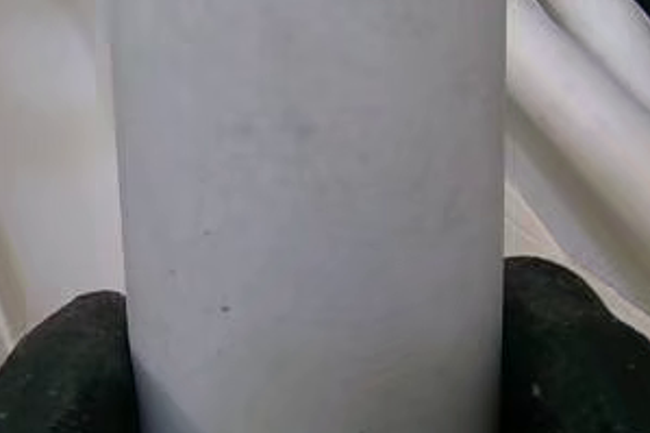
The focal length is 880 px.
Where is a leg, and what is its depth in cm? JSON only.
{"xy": [301, 177], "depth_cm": 6.7}
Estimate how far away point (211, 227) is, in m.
0.07
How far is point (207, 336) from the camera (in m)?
0.07
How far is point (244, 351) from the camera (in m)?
0.07
